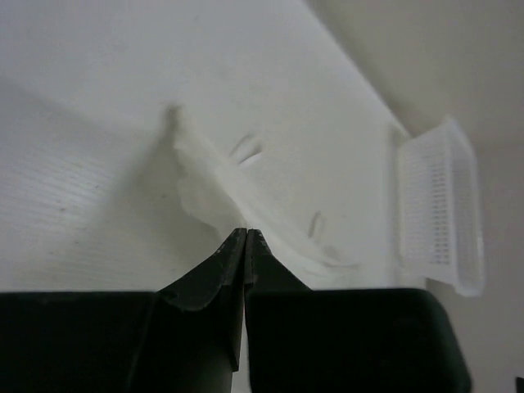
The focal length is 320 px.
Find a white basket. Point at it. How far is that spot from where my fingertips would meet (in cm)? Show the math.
Where the fingertips would meet: pixel (245, 236), depth ~ 14.9 cm
White basket: pixel (443, 246), depth ~ 58.5 cm
Ahead = object depth - fingertip depth = 58.5 - 14.9 = 43.6 cm
Right of the fingertips ~ 35.1 cm
Down from the fingertips ~ 6.6 cm
Distance = sqrt(ahead**2 + right**2 + down**2) = sqrt(43.6**2 + 35.1**2 + 6.6**2) = 56.4 cm
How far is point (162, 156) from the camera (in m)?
0.277
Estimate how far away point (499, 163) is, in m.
0.780
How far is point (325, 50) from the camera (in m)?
0.504
